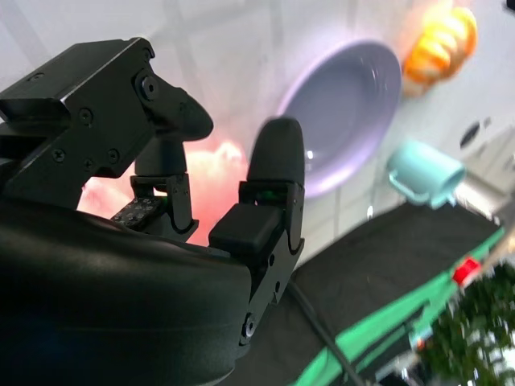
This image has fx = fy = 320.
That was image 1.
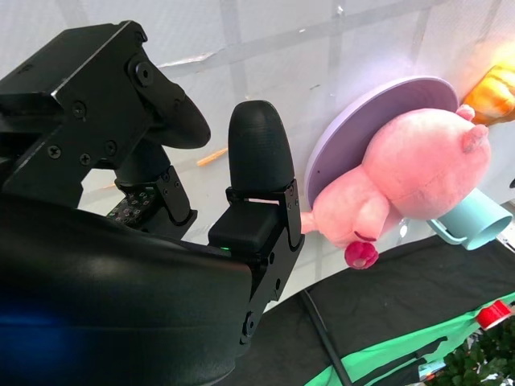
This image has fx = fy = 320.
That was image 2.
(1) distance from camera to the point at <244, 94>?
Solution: 25.9 cm
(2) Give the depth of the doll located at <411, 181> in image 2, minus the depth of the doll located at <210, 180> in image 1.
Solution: -5.1 cm
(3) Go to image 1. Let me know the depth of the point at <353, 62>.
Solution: 33.4 cm
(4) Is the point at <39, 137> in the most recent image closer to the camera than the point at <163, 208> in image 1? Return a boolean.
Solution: true
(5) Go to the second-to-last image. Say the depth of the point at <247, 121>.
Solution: 31.7 cm
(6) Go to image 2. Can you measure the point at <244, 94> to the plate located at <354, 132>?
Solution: 13.3 cm
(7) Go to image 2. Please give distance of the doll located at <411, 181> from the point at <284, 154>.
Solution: 19.8 cm
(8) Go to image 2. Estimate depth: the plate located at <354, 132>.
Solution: 33.0 cm
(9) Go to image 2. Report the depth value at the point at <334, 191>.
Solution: 33.1 cm
